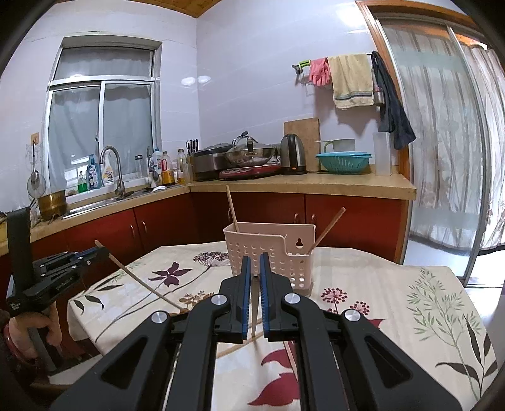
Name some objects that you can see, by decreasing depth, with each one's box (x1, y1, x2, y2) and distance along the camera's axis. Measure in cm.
1. wooden cutting board: [284, 118, 320, 172], 110.9 cm
2. metal faucet: [99, 145, 125, 199], 109.6 cm
3. red induction cooker: [219, 163, 281, 180], 102.5 cm
4. electric kettle: [280, 134, 307, 175], 97.8 cm
5. pink rubber glove: [309, 58, 331, 87], 86.7 cm
6. teal plastic basket: [316, 151, 371, 174], 82.1 cm
7. yellow towel: [328, 53, 374, 109], 77.9 cm
8. dark blue cloth: [371, 51, 416, 150], 71.8 cm
9. pink plastic basket: [223, 222, 315, 295], 40.6 cm

